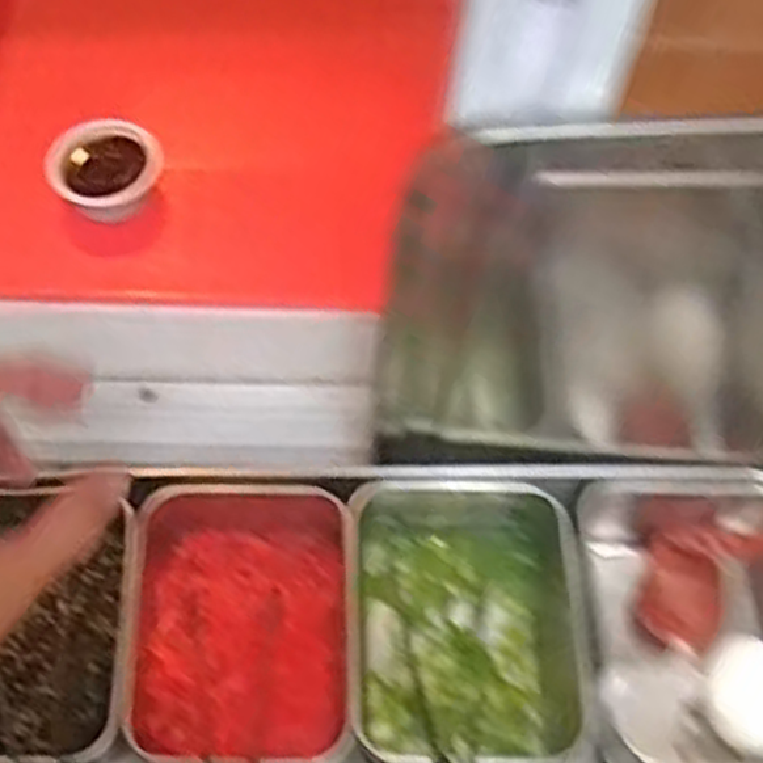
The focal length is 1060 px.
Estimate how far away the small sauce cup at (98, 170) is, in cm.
55.1
